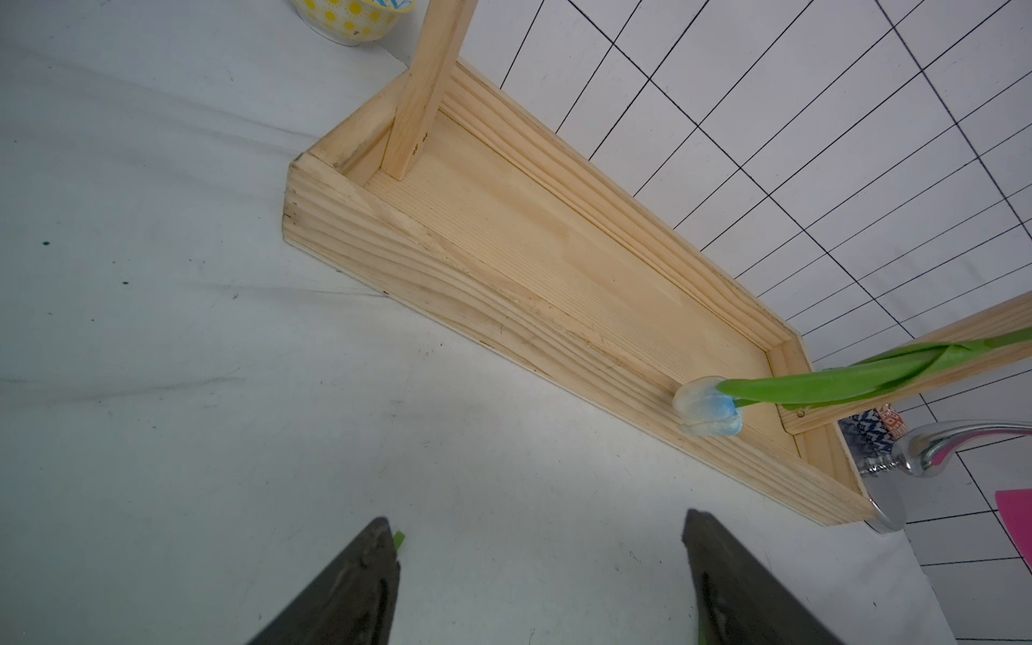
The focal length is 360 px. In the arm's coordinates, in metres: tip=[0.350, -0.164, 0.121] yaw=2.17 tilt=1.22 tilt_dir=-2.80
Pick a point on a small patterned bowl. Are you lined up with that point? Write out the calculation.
Small patterned bowl: pixel (349, 21)
Where the gripper would land if lowered straight down: (394, 571)
Error right in the picture ≈ -0.132 m
Error up in the picture ≈ 0.346 m
Picture right, in the arm's axes = (cos(yaw), sin(yaw)) = (cos(2.17), sin(2.17)) = (-0.564, 0.826)
Picture up, in the arm's axes = (-sin(yaw), cos(yaw)) = (-0.826, -0.564)
Move = error right · picture right + error up · picture up = -0.132 · (-0.564, 0.826) + 0.346 · (-0.826, -0.564) = (-0.211, -0.304) m
New position = tip + move = (0.350, -0.164) + (-0.211, -0.304) = (0.139, -0.468) m
Length of the move = √((-0.211)² + (-0.304)²) = 0.370 m
Lined up (within 0.02 m)? 0.370 ≥ 0.02, so no
